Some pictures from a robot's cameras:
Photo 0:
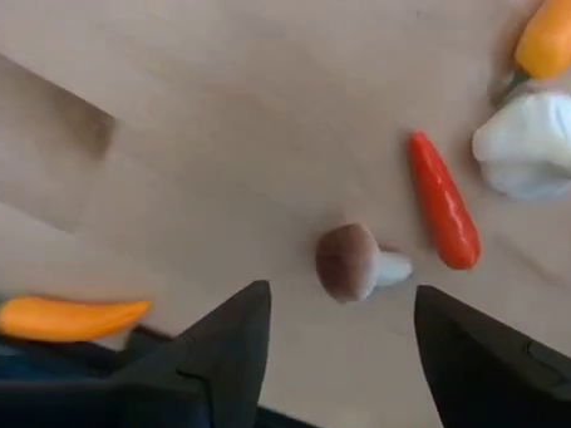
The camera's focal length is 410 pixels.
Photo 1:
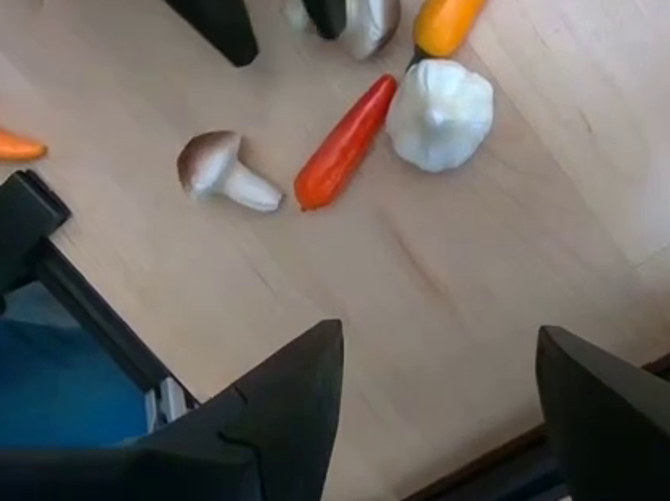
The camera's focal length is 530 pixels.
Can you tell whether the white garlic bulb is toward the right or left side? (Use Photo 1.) Right
